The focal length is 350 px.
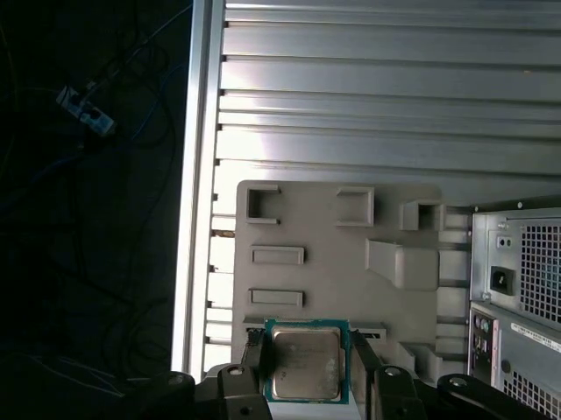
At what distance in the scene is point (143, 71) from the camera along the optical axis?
127.2cm

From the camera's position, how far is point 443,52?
1.241ft

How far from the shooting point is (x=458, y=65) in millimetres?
377

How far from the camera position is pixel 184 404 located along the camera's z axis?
0.101m

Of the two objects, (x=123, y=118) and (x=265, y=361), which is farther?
(x=123, y=118)

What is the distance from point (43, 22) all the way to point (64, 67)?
7.94 inches

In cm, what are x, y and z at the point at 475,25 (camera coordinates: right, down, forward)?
(21.6, -21.0, 37.6)

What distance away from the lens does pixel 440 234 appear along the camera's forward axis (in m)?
0.374

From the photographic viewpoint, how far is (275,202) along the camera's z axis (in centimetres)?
37.8

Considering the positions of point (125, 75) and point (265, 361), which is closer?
point (265, 361)

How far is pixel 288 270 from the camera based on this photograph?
37.5 cm

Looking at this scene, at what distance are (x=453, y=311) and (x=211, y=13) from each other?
431 millimetres

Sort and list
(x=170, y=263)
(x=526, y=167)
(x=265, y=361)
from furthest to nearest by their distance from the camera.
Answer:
1. (x=170, y=263)
2. (x=526, y=167)
3. (x=265, y=361)

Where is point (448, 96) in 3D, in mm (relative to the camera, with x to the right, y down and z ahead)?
(186, -132, 377)

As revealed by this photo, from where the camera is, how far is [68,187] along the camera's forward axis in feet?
4.141

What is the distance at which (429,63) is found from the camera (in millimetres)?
379

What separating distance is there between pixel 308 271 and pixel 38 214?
4.206 ft

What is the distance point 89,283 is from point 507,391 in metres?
1.303

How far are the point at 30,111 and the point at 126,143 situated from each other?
395 mm

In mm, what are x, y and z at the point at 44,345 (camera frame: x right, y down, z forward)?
(-862, 474, 1262)

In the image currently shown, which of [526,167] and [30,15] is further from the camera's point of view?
[30,15]

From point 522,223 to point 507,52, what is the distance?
0.201 meters

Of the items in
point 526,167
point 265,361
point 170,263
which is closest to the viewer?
point 265,361
